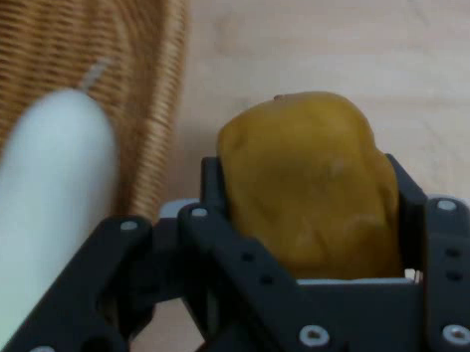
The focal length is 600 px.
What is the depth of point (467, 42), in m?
0.306
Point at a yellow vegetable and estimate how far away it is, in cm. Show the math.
Position in the image: (312, 185)
Edges: (227, 192), (396, 181)
Apparent size = √((396 − 227)² + (192 − 181)²) = 169 px
Real size ≈ 4.4 cm
Distance = focal length × real size / apparent size = 600 × 4.4 / 169 = 15.6 cm
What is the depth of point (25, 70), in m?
0.338
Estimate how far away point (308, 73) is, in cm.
31.5
